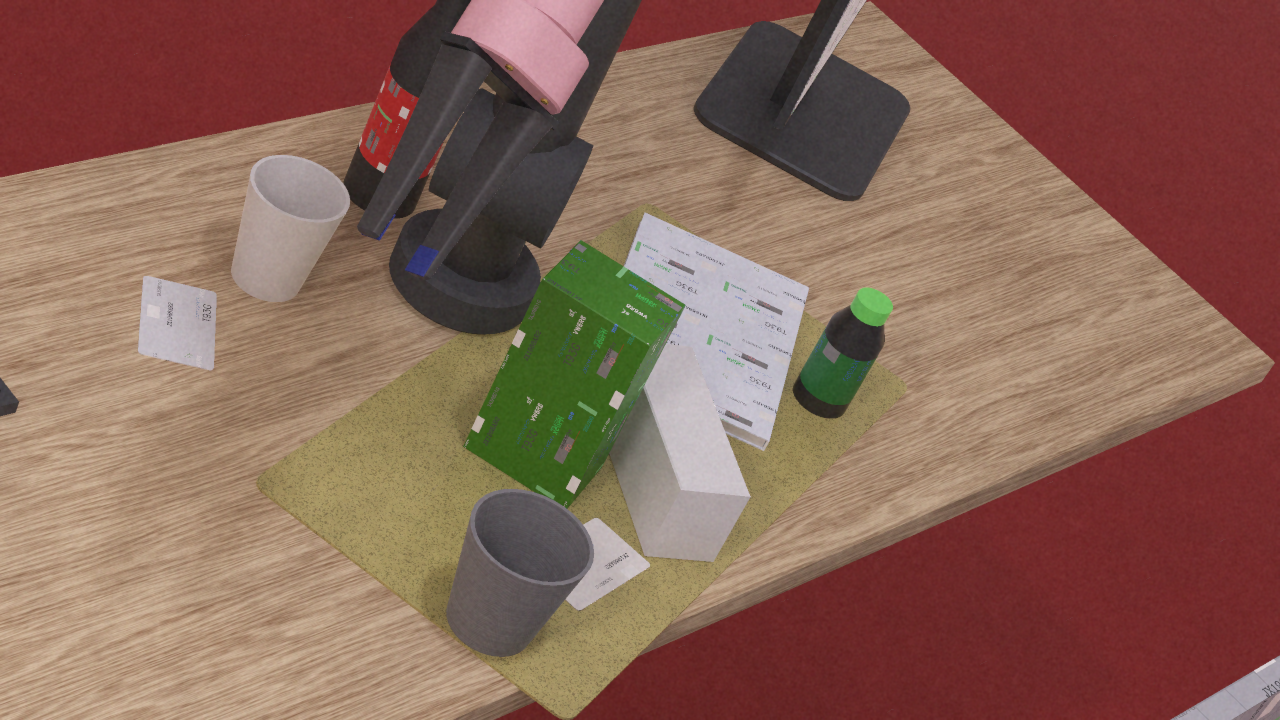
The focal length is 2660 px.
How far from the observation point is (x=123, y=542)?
170.2 centimetres

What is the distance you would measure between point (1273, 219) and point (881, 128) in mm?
1863

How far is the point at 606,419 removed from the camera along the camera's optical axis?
6.017ft

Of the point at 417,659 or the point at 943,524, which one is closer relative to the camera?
the point at 417,659

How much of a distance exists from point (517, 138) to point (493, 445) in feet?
1.401

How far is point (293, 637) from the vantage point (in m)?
1.697

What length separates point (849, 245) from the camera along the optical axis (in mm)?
2296

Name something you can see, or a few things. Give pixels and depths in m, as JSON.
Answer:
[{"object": "cup", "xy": [285, 225], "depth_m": 1.883}, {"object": "book", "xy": [726, 321], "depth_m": 2.117}]

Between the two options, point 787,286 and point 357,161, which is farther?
point 787,286

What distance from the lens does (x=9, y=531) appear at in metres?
1.671

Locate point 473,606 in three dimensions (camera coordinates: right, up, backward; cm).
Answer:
(-10.8, -16.0, -172.4)

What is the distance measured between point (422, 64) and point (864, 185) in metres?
0.526

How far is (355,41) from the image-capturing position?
11.575ft

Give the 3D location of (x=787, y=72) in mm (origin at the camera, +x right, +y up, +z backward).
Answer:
(132, 258, -2388)

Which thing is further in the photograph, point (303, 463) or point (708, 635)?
point (708, 635)

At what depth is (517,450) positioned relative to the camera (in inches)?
73.92

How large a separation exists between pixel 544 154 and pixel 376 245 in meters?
0.184

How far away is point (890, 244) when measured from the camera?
2323 millimetres
